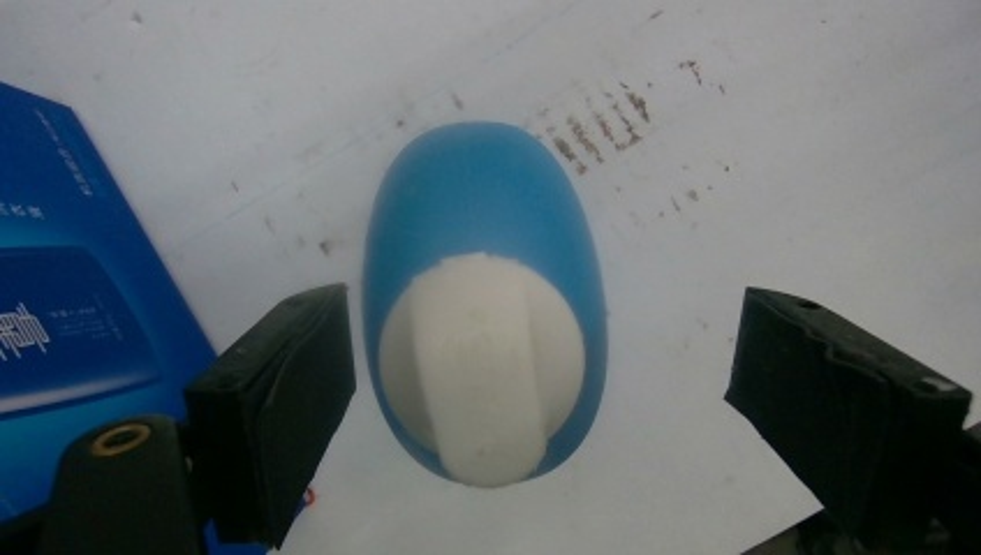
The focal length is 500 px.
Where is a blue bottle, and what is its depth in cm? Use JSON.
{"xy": [487, 304], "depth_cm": 7.4}
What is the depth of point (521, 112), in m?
0.263
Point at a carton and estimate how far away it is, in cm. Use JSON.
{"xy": [72, 313], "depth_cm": 19.4}
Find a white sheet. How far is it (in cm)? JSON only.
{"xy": [813, 174], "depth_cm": 26.4}
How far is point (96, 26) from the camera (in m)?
0.262
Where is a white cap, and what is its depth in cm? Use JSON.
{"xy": [480, 361], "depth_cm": 7.0}
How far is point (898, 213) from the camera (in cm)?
26.5
